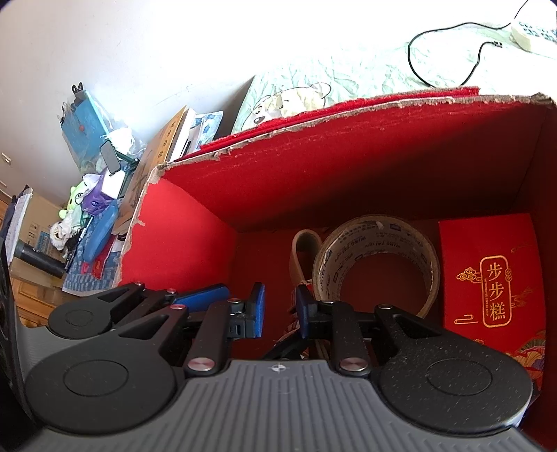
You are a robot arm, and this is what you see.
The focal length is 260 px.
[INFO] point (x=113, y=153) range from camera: 21.4 inches
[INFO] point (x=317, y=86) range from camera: 15.0 inches
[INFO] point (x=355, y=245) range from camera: 7.6 inches
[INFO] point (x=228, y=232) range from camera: 11.1 inches
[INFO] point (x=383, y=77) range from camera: 12.7 inches
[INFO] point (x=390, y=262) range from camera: 8.1 inches
